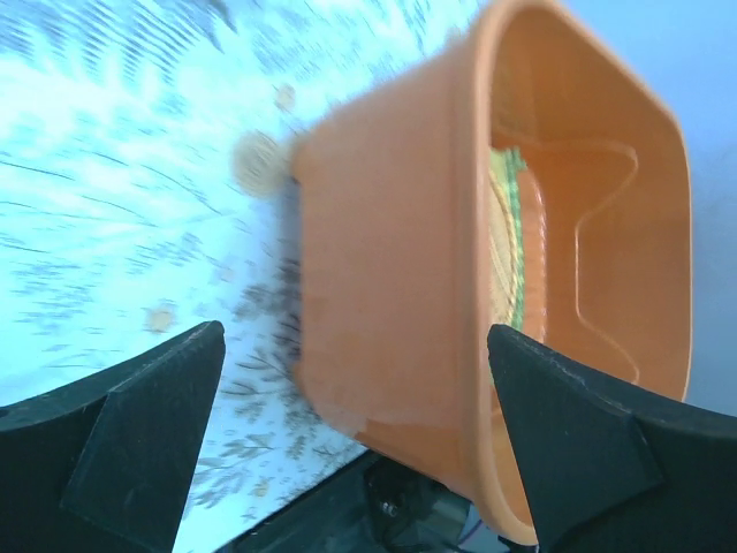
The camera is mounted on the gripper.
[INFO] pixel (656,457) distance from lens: 6.6 cm
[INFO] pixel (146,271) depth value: 25.4 cm
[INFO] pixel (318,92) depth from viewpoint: 33.8 cm
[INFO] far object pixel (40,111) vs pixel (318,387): pixel (318,387)
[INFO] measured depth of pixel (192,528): 27.1 cm
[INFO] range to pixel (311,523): 32.9 cm
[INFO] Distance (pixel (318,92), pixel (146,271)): 18.3 cm
